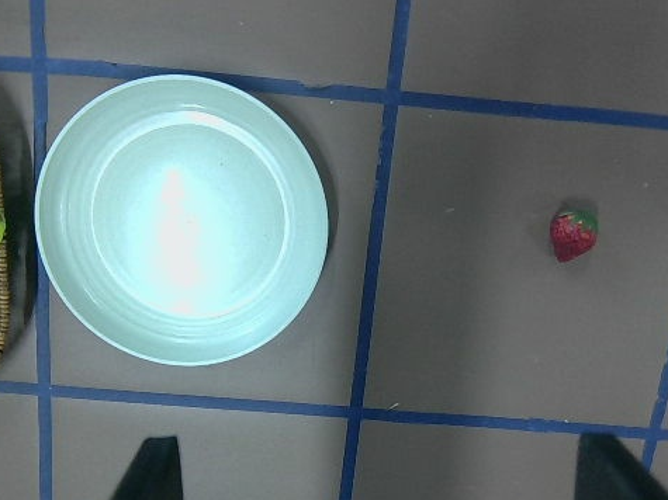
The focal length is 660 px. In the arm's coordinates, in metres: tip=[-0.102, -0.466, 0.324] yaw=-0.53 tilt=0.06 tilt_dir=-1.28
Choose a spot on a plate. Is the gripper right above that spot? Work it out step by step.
Plate: at (183, 214)
Going straight down, the gripper lands at: (337, 234)
Gap right in the picture ~ -0.108 m
Gap up in the picture ~ 0.018 m
Picture right, in the arm's axes = (cos(yaw), sin(yaw)) = (cos(-0.53), sin(-0.53)) = (0.863, -0.506)
Picture up, in the arm's axes = (-sin(yaw), cos(yaw)) = (0.506, 0.863)
Move = gap right * picture right + gap up * picture up = -0.108 * (0.863, -0.506) + 0.018 * (0.506, 0.863) = (-0.084, 0.070) m
Goal = tip + move = (-0.102, -0.466) + (-0.084, 0.070) = (-0.186, -0.396) m
Distance to move = sqrt((-0.084)**2 + 0.070**2) = 0.109 m
Lined up (within 0.02 m)? 0.109 >= 0.02, so no
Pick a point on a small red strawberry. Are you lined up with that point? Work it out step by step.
Small red strawberry: at (574, 228)
Going straight down, the gripper lands at: (337, 234)
Gap right in the picture ~ 0.161 m
Gap up in the picture ~ 0.004 m
Picture right, in the arm's axes = (cos(yaw), sin(yaw)) = (cos(-0.53), sin(-0.53)) = (0.863, -0.506)
Picture up, in the arm's axes = (-sin(yaw), cos(yaw)) = (0.506, 0.863)
Move = gap right * picture right + gap up * picture up = 0.161 * (0.863, -0.506) + 0.004 * (0.506, 0.863) = (0.141, -0.078) m
Goal = tip + move = (-0.102, -0.466) + (0.141, -0.078) = (0.039, -0.544) m
Distance to move = sqrt(0.141**2 + (-0.078)**2) = 0.161 m
Lined up (within 0.02 m)? 0.161 >= 0.02, so no
